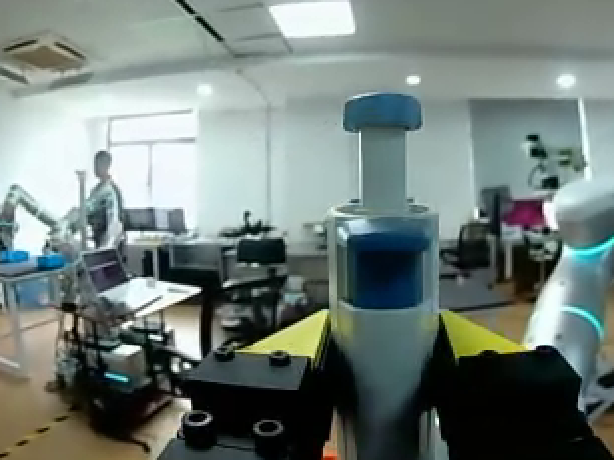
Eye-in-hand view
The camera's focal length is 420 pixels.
- Which object lies further away from the lens, the spot at pixel (351, 22) or the spot at pixel (200, 110)?
- the spot at pixel (200, 110)
- The spot at pixel (140, 194) and the spot at pixel (499, 239): which is further from the camera?
- the spot at pixel (140, 194)
- Distance of the spot at pixel (333, 150) from the lens (meters)? Round it.
- 5.1 metres
- Compute the depth of the spot at pixel (146, 239) in camera coordinates. Report lengths in meters. Round it.
- 5.5 metres
- Give me the range from the camera to the spot at pixel (152, 124). Report lengths in meters. Round it.
- 5.7 metres
- I'm wondering how far the spot at pixel (146, 239) is from the spot at pixel (200, 110). Report lengths in meters. Round it.
- 1.9 metres
